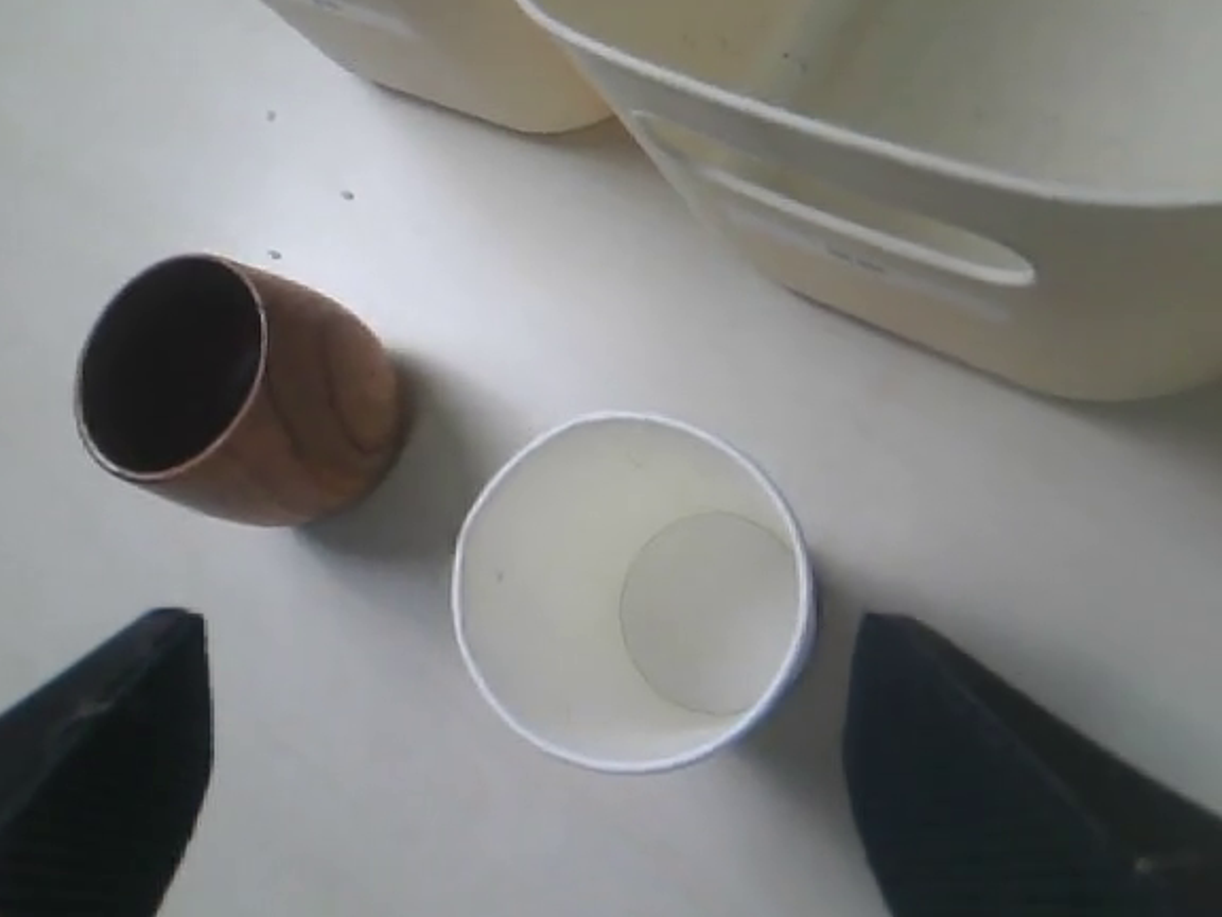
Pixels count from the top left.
Scanning the photo from right to left, which object comes up first: the wooden cup @ x=183, y=423 or the paper cup @ x=635, y=597? Answer: The paper cup
Project the centers of the wooden cup @ x=183, y=423 and the paper cup @ x=635, y=597 onto the image's horizontal axis. Which end of the resulting interval, left or right, comes from the wooden cup @ x=183, y=423? Answer: Left
If this photo were flipped upside down, would the paper cup @ x=635, y=597 appear above the wooden cup @ x=183, y=423? Answer: Yes
